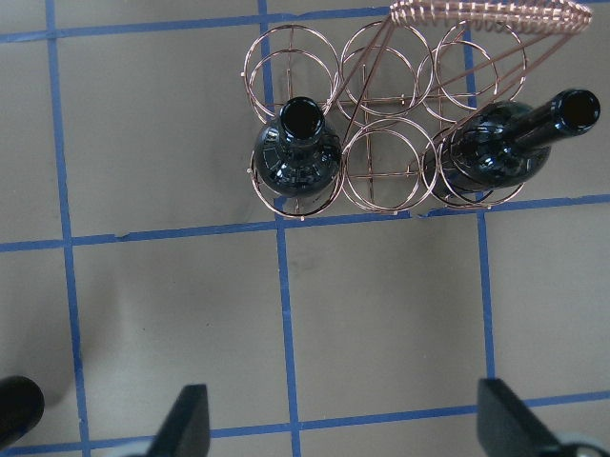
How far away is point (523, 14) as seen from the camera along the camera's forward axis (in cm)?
19.7

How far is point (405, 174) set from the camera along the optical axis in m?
0.514

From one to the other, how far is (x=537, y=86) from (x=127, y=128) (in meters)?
0.483

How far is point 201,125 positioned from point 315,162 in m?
0.231

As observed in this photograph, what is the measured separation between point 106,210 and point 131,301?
0.108 metres

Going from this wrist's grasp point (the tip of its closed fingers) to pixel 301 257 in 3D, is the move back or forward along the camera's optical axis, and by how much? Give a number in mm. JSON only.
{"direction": "forward", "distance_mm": 355}

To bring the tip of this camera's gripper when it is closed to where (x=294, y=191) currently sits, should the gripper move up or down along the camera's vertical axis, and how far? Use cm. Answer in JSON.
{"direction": "up", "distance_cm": 8.7}

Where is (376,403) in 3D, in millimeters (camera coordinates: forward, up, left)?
(521, -210, -78)

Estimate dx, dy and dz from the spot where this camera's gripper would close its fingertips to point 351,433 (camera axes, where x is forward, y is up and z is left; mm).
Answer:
(361, -186, -37)

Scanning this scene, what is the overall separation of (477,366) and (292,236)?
0.270m

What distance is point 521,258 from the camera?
52.5cm

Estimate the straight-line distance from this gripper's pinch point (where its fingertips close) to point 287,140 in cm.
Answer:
15.5

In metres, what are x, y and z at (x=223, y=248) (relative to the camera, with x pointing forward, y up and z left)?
(0.511, -0.027, 0.101)

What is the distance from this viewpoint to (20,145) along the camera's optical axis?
50.0 cm

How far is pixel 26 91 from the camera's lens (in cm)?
49.9

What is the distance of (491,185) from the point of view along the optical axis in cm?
36.8

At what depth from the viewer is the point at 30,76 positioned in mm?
499

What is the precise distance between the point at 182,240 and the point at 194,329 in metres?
0.105

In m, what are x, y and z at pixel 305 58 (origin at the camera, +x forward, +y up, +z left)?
(0.511, 0.194, 0.006)

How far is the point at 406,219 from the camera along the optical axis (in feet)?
1.700

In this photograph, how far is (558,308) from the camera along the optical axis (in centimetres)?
52.8

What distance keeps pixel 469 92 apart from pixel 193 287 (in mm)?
396
